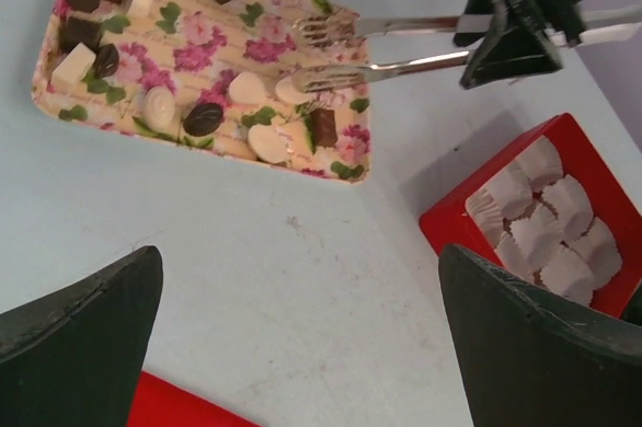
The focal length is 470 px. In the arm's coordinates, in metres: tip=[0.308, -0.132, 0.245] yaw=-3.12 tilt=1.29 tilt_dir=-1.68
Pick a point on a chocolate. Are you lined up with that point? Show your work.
Chocolate: at (205, 117)
Spot straight below the gripper: (171, 330)
Offset right in the image ≈ 0.007 m
Offset up in the image ≈ 0.173 m
Image right, in the arm's axes = (cos(yaw), sin(yaw)) = (cos(-3.12), sin(-3.12)) = (-1.000, -0.022)
Image up, in the arm's axes = (-sin(yaw), cos(yaw)) = (0.022, -1.000)
Move = offset right × image right + offset up × image up = 0.007 × (-1.000, -0.022) + 0.173 × (0.022, -1.000) = (-0.003, -0.173) m
Target = tip + move = (0.308, -0.132) + (-0.003, -0.173) = (0.305, -0.305) m
Distance to move = √((-0.003)² + (-0.173)²) = 0.173 m
Lined up (within 0.02 m)? 0.173 ≥ 0.02, so no
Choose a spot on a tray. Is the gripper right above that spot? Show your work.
Tray: at (168, 48)
Spot straight below the gripper: (171, 330)
Offset right in the image ≈ -0.030 m
Offset up in the image ≈ 0.241 m
Image right, in the arm's axes = (cos(yaw), sin(yaw)) = (cos(-3.12), sin(-3.12)) = (-1.000, -0.022)
Image up, in the arm's axes = (-sin(yaw), cos(yaw)) = (0.022, -1.000)
Move = offset right × image right + offset up × image up = -0.030 × (-1.000, -0.022) + 0.241 × (0.022, -1.000) = (0.035, -0.240) m
Target = tip + move = (0.308, -0.132) + (0.035, -0.240) = (0.343, -0.372) m
Distance to move = √(0.035² + (-0.240)²) = 0.243 m
Lined up (within 0.02 m)? 0.243 ≥ 0.02, so no
